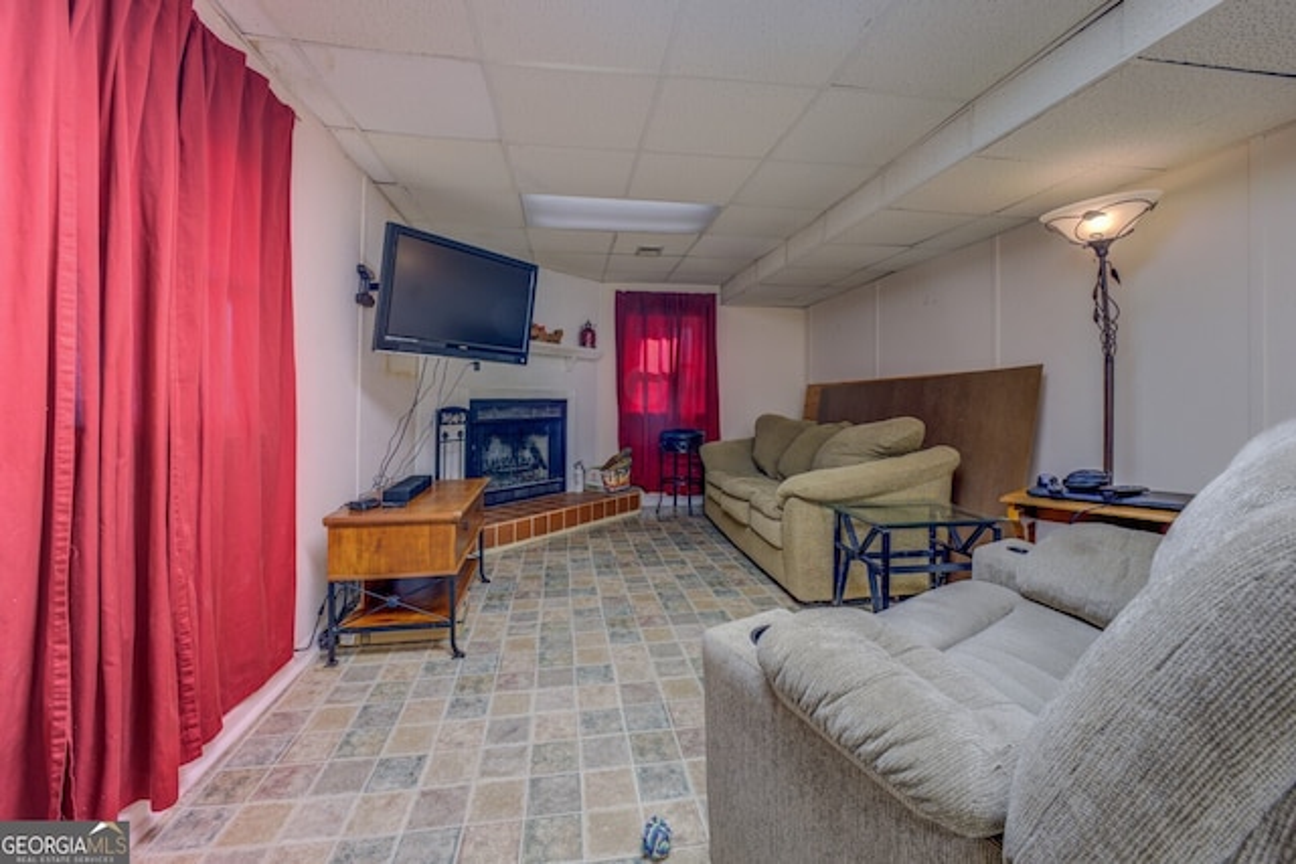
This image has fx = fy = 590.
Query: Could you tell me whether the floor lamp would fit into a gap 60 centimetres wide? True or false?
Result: True
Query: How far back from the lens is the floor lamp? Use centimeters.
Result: 232 centimetres
